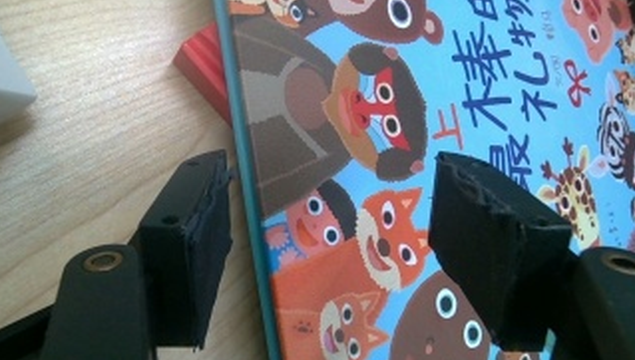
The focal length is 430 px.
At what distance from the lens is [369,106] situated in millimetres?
136

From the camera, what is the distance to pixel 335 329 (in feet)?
0.385

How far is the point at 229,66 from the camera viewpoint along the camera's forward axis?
0.376ft

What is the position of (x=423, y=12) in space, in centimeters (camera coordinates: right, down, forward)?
(3.8, -6.0, 15.8)

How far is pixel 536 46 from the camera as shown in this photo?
198mm

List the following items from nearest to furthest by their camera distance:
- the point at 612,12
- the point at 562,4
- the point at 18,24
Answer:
the point at 18,24 < the point at 562,4 < the point at 612,12

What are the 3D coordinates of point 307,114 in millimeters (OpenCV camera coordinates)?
(-3, -19, 123)

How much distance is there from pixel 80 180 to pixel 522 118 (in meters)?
0.166

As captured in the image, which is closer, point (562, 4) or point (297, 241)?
point (297, 241)

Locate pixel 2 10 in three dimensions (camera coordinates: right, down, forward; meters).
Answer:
(-0.078, -0.042, 0.102)

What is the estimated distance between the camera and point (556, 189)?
189 mm

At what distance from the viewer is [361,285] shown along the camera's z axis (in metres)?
0.124

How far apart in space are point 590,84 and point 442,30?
0.105 meters

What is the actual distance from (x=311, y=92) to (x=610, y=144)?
6.95 inches

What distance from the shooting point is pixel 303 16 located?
0.127 m

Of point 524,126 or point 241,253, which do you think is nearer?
point 241,253

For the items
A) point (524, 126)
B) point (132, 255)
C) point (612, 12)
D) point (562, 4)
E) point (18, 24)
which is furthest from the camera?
point (612, 12)

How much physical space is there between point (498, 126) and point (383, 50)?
6.1 cm

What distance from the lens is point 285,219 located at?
0.113 metres

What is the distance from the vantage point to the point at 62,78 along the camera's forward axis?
0.107 meters

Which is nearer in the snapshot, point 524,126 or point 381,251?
point 381,251

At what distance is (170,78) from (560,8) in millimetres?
192

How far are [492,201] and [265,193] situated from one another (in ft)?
0.180
